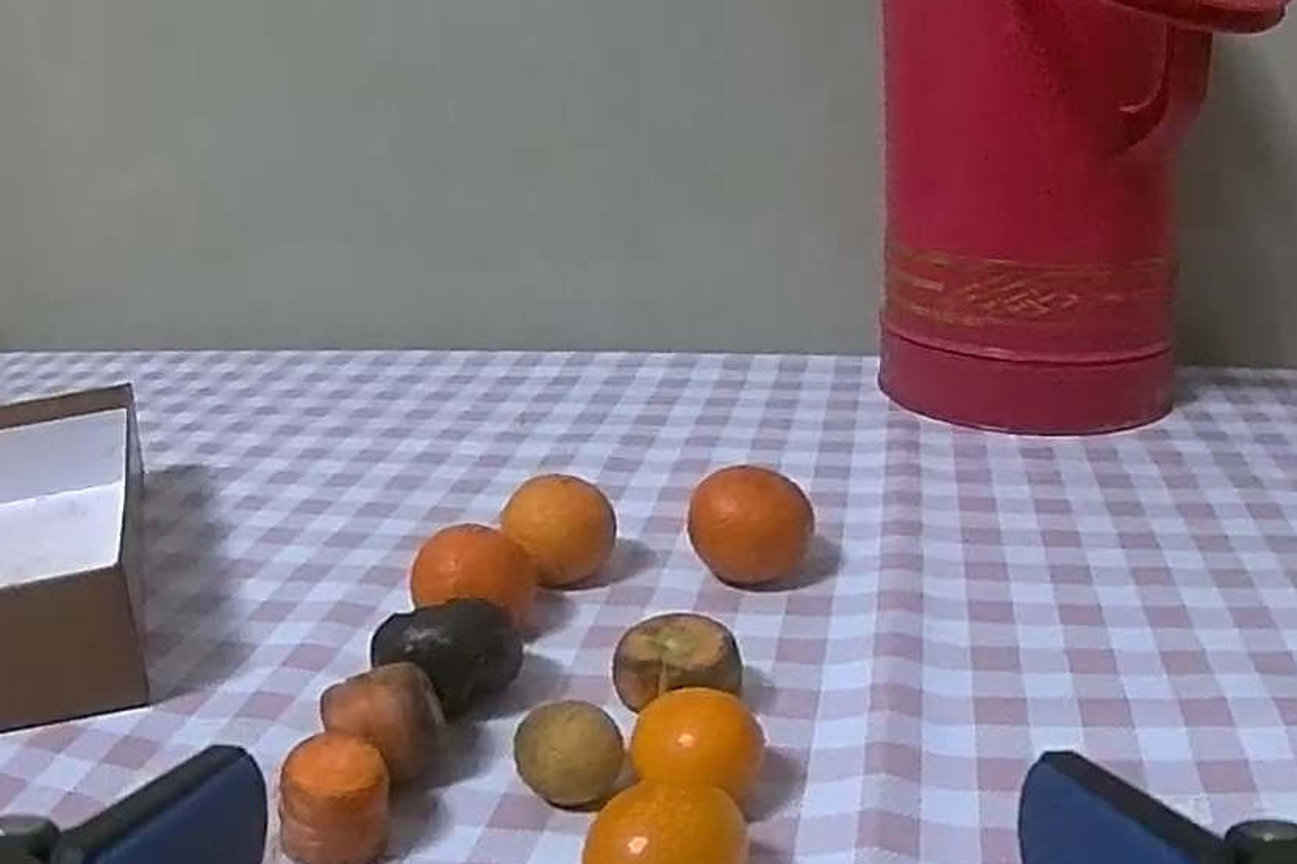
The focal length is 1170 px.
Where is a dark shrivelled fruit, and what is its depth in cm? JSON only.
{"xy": [449, 649], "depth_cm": 30.8}
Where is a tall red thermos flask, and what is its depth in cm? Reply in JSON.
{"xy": [1036, 82], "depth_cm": 46.1}
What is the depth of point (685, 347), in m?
0.69
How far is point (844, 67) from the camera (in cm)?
61.8
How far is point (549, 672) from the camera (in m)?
0.34
